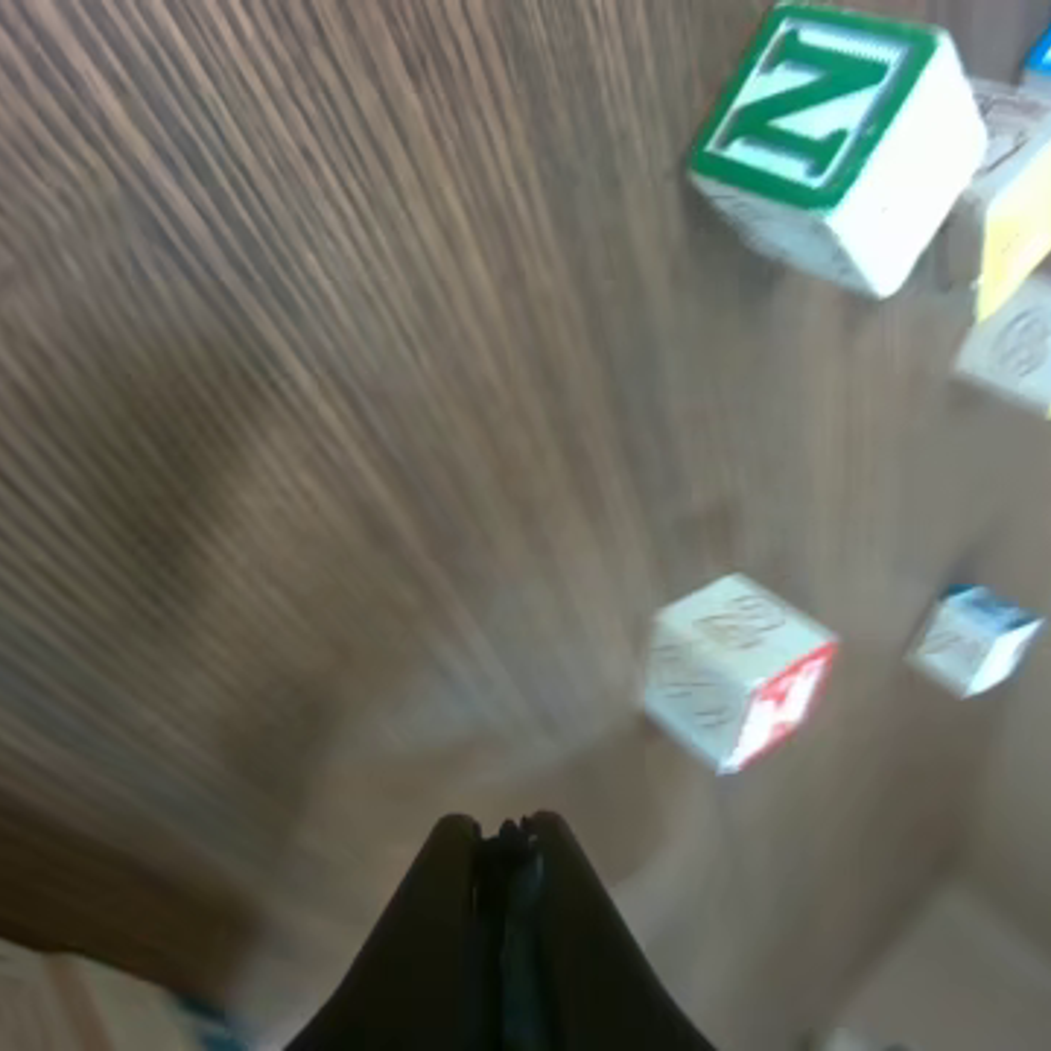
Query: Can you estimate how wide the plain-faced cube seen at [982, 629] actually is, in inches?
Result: 1.4 in
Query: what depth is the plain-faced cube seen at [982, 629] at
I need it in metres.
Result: 0.363 m
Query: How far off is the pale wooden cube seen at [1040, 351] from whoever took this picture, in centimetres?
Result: 24.9 cm
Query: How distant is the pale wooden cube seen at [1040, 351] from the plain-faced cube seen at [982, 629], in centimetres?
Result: 14.8 cm
